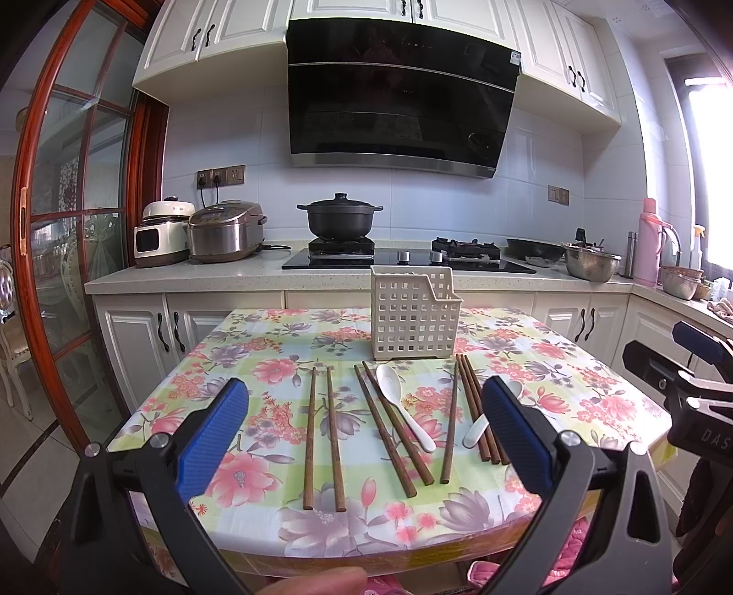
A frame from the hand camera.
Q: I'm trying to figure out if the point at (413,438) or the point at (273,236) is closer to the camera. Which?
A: The point at (413,438)
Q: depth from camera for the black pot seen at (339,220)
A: 87.7 centimeters
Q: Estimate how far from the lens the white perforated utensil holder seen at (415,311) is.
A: 44.7 centimeters
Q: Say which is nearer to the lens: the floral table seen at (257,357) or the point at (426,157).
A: The floral table seen at (257,357)
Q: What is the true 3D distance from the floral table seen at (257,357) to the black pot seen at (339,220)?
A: 55.3 centimeters
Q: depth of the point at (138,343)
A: 72.1 centimeters
